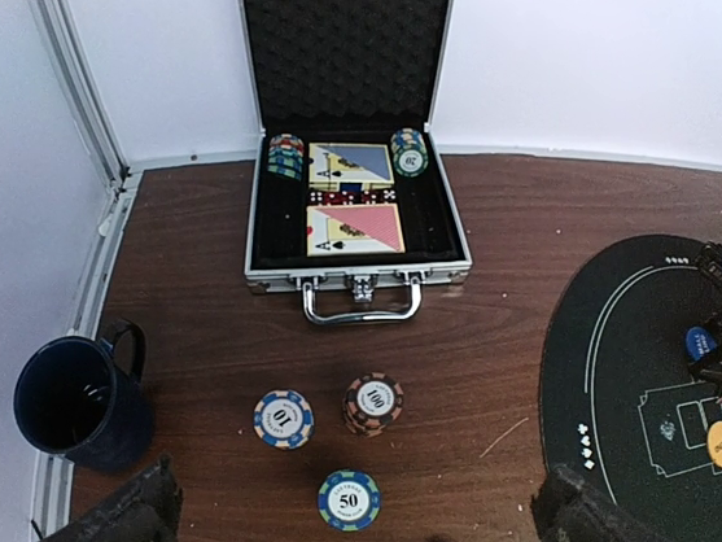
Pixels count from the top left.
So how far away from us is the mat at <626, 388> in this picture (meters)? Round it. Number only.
0.35
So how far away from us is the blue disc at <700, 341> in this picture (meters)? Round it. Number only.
0.38
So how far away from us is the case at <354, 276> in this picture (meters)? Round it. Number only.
0.38
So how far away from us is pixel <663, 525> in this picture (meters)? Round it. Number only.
0.27
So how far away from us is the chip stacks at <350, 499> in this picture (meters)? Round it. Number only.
0.26
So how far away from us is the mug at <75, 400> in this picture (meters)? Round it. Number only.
0.30
